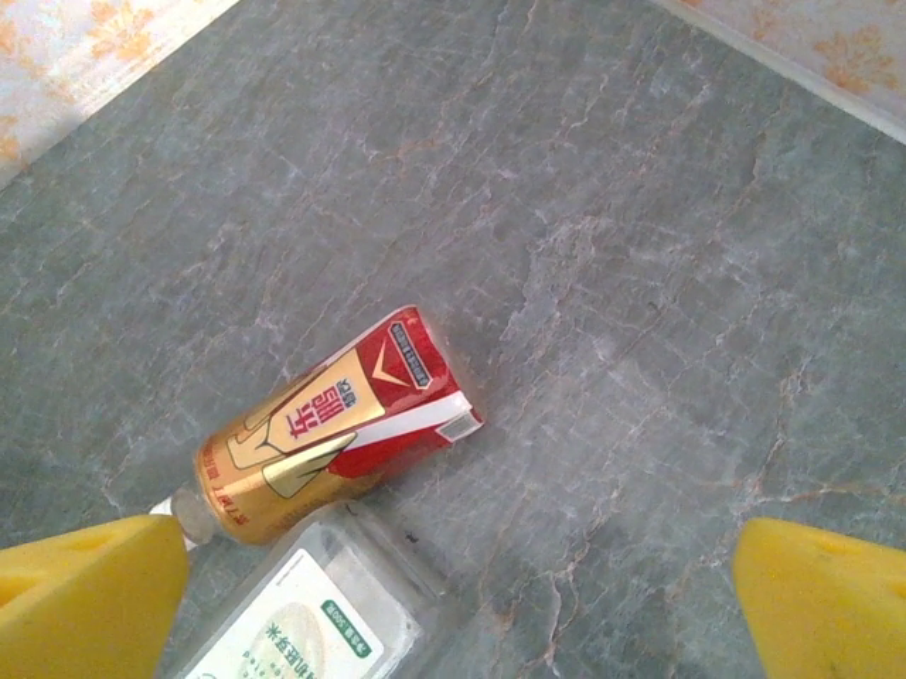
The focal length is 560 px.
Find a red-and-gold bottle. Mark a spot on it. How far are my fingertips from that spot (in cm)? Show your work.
Where the fingertips would meet: at (460, 542), depth ≈ 9.3 cm
Red-and-gold bottle: at (333, 426), depth ≈ 26.1 cm
Forward = object depth - fingertip depth = 26.1 - 9.3 = 16.8 cm
Right of the fingertips ≈ -6.0 cm
Down from the fingertips ≈ 0.8 cm
Total distance = √(forward² + right² + down²) = √(16.8² + (-6.0)² + 0.8²) = 17.9 cm
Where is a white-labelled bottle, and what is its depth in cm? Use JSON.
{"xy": [305, 623], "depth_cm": 24.5}
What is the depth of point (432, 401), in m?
0.257
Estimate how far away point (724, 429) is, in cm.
28.2
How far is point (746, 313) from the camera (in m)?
0.300
